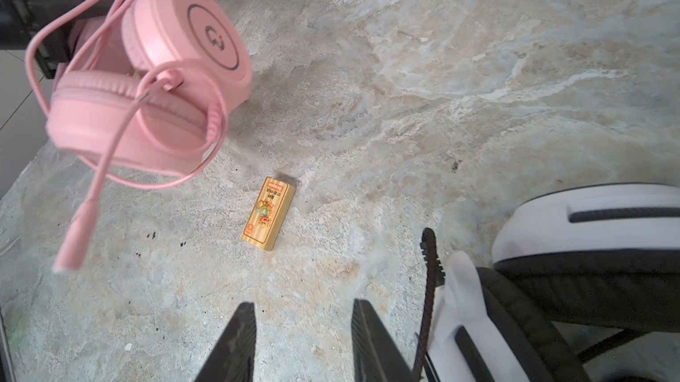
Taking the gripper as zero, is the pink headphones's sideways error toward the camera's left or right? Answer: Left.
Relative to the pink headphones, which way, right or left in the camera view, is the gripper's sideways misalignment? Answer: Right.
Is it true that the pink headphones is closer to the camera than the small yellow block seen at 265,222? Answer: Yes.
